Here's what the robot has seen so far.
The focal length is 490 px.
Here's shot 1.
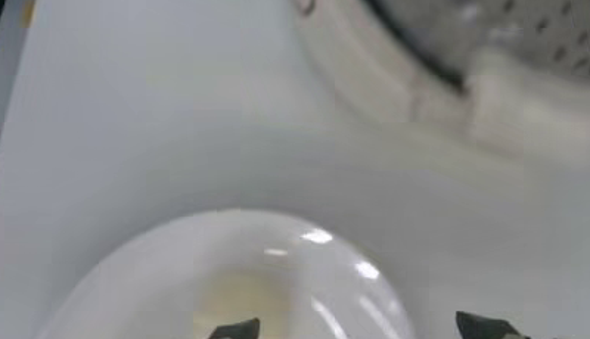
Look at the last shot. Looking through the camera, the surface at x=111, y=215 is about 392 millimetres away.
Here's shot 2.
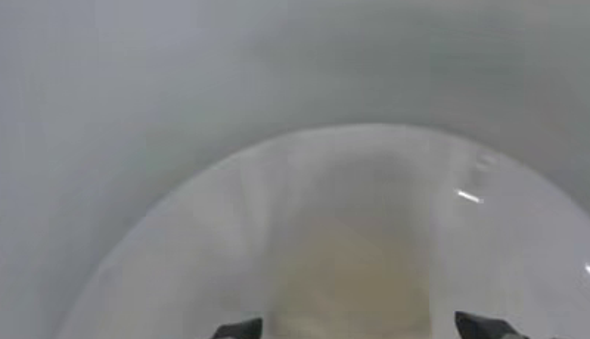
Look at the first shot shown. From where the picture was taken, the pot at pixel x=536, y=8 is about 313 millimetres away.
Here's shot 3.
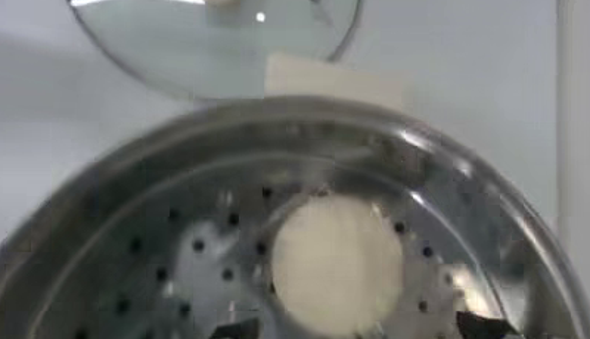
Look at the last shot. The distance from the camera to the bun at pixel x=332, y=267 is 262 millimetres.
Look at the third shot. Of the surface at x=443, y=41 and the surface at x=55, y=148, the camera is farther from the surface at x=443, y=41.
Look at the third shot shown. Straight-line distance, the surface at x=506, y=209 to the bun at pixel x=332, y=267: 96 millimetres.
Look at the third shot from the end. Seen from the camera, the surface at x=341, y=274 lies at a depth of 411 millimetres.
